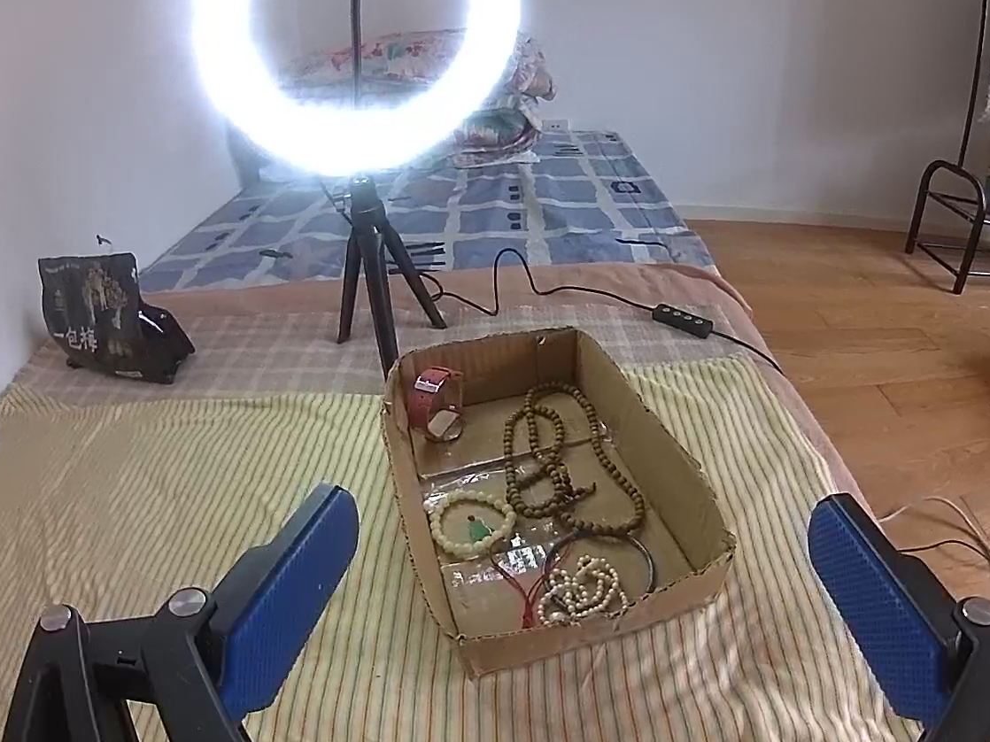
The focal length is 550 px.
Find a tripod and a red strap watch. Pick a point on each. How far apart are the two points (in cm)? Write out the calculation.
Tripod: pixel (375, 236), depth ≈ 47.1 cm
Red strap watch: pixel (433, 400), depth ≈ 39.8 cm
Offset across the image ≈ 15.9 cm
Depth offset = 47.1 − 39.8 = 7.3 cm
Straight-line distance = √(offset across the image² + depth offset²) = √(15.9² + 7.3²) = 17.5 cm
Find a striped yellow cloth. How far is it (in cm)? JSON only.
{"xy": [733, 731], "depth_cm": 23.0}
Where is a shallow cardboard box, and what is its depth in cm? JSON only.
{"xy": [689, 540], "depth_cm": 33.4}
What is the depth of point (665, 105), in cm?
168.1
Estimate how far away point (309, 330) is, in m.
0.582
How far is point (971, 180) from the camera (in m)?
1.360
